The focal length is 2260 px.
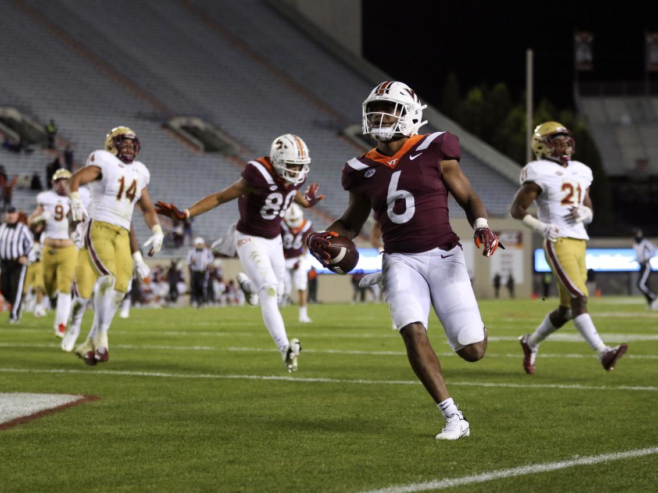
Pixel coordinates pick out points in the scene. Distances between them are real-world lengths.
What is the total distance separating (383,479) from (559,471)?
2.65 feet

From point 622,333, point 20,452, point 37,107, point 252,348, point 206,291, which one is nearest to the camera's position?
point 20,452

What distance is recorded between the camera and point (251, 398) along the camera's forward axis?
14172 mm

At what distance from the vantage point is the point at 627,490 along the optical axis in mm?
8280

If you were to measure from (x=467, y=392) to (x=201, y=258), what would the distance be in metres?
39.1

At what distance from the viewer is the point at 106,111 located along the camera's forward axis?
7126cm

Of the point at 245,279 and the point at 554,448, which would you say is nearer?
the point at 554,448

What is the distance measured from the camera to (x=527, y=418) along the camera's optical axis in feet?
39.9

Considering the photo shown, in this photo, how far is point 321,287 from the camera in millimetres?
69500

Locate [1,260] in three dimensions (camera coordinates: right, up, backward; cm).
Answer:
(-503, -21, -3476)

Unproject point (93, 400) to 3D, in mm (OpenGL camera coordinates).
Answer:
(-1431, -938, -13728)

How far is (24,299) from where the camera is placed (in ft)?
129

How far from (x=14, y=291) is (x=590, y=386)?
19971mm

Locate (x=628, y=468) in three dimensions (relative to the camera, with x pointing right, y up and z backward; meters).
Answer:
(1.21, -0.90, -9.14)

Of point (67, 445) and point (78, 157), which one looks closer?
point (67, 445)

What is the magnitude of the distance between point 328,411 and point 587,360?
290 inches

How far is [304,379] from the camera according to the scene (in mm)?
16594

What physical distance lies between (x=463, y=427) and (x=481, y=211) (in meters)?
1.13

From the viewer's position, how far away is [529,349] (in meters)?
17.8

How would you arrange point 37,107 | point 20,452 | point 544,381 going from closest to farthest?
point 20,452 < point 544,381 < point 37,107

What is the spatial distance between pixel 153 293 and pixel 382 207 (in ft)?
154

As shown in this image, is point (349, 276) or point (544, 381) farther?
point (349, 276)

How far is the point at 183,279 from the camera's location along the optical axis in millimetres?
60129
